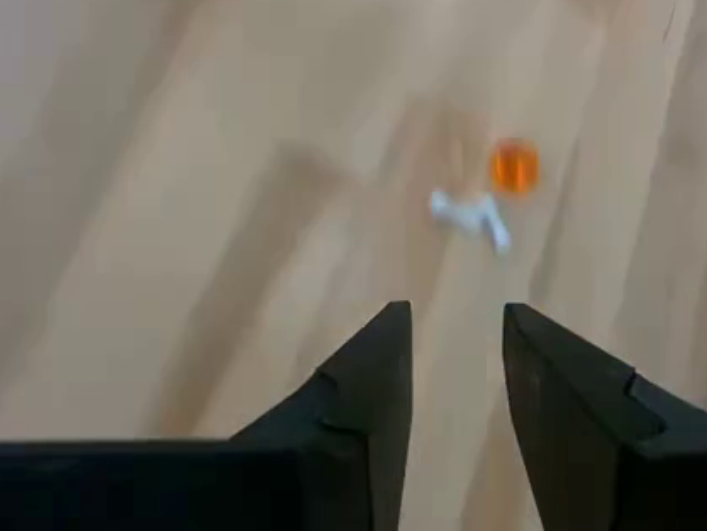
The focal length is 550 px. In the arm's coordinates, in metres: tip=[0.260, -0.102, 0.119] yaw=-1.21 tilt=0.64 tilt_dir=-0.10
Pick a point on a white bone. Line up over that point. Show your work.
White bone: at (470, 216)
Where the gripper would land: (340, 337)
Offset right in the image ≈ 0.057 m
Offset up in the image ≈ 0.055 m
Image right, in the arm's axes = (cos(yaw), sin(yaw)) = (cos(-1.21), sin(-1.21)) = (0.353, -0.936)
Image up, in the arm's axes = (-sin(yaw), cos(yaw)) = (0.936, 0.353)
Move = offset right × image right + offset up × image up = 0.057 × (0.353, -0.936) + 0.055 × (0.936, 0.353) = (0.072, -0.034) m
Target = tip + move = (0.260, -0.102) + (0.072, -0.034) = (0.332, -0.136) m
Distance to move = √(0.072² + (-0.034)²) = 0.080 m
Lined up to begin with (within 0.02 m)? 0.080 ≥ 0.02, so no
